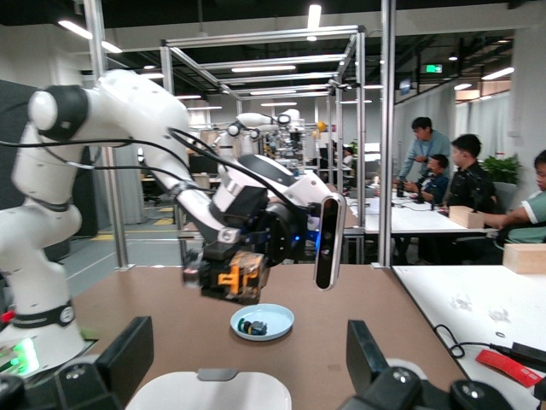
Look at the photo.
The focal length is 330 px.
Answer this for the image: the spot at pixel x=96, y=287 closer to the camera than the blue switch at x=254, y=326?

no

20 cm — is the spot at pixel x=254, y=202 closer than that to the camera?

no

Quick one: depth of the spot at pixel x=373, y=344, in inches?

4.9 in

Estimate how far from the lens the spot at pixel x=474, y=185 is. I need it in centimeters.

201.5 cm

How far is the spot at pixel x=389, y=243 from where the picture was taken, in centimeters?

137.1 cm

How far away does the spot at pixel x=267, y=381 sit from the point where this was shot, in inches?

20.6 in

